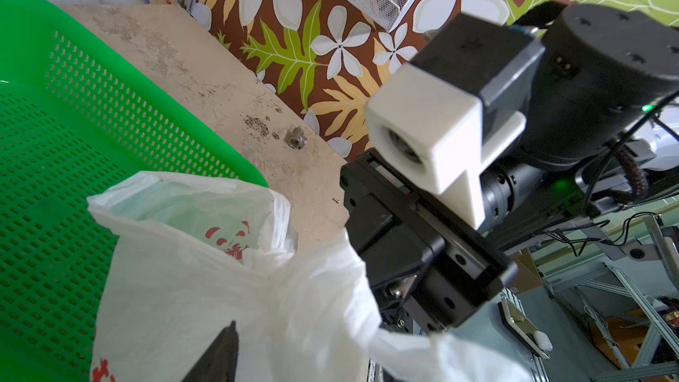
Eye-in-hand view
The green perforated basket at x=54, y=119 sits 15.8 in from the gripper's fingertips.
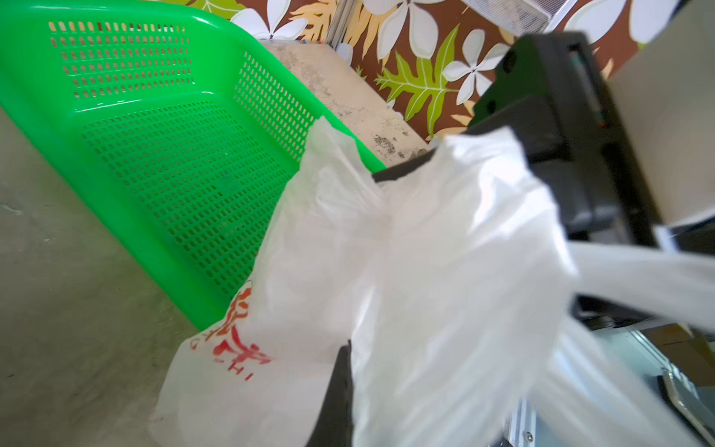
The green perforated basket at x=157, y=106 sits 15.9 in from the gripper's fingertips.
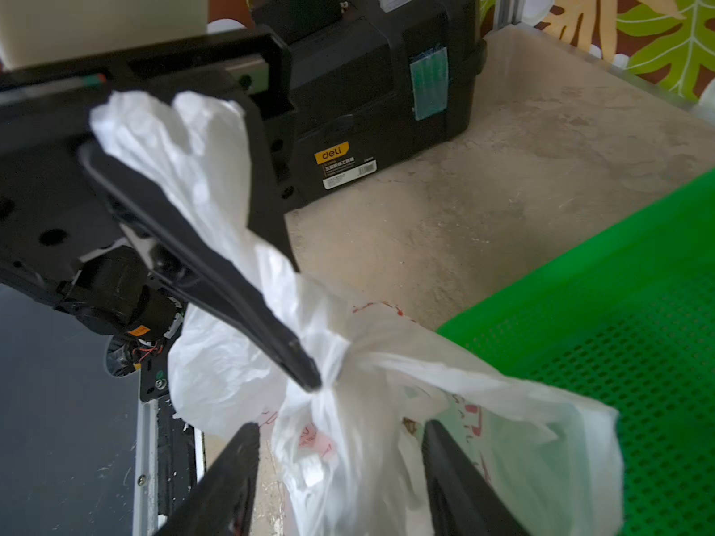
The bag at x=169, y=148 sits 3.5 in from the gripper's fingertips.
